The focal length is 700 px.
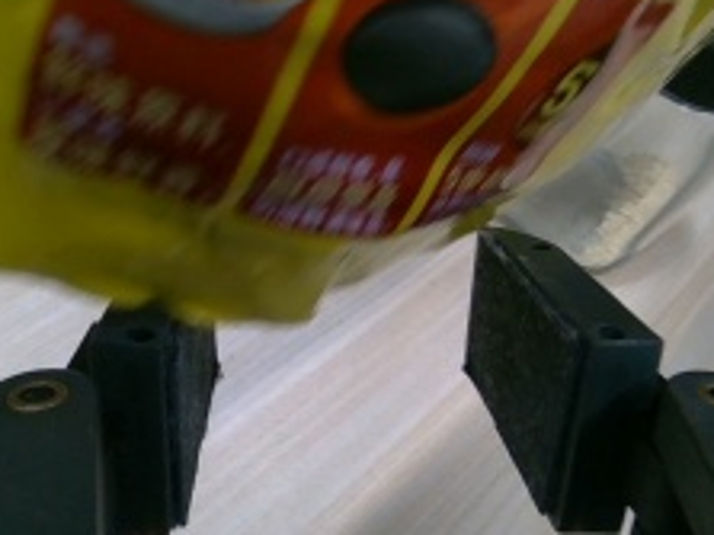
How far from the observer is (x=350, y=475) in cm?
16.5

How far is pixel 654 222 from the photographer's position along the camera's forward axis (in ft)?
0.71

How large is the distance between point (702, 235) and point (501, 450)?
0.13 metres

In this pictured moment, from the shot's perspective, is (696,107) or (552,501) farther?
(696,107)

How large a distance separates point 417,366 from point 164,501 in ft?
0.37

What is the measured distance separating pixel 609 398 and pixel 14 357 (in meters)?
0.14

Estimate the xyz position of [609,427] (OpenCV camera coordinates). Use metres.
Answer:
(0.029, 0.019, 0.084)

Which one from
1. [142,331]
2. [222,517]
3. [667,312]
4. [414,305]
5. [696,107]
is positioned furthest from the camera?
[667,312]

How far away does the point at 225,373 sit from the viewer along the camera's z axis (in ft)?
0.57

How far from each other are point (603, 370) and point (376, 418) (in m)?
0.10

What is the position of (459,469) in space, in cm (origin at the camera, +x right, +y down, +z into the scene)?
(2.5, 5.0, 17.4)

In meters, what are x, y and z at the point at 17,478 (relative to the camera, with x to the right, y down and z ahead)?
(-0.031, 0.019, 0.060)

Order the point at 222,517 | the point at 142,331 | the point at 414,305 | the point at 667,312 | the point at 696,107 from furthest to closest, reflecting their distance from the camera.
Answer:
the point at 667,312 > the point at 414,305 > the point at 696,107 > the point at 222,517 > the point at 142,331

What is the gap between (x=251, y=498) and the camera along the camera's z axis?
156mm

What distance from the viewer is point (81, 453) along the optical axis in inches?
2.55

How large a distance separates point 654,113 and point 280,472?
133mm

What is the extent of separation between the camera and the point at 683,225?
0.26 meters

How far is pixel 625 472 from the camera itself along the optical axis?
0.09 meters

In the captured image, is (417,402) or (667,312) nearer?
(417,402)

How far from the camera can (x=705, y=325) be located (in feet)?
0.75

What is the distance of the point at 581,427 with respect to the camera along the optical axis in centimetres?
8.3

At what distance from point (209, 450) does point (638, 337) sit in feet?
0.36

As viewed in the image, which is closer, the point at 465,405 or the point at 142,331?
the point at 142,331
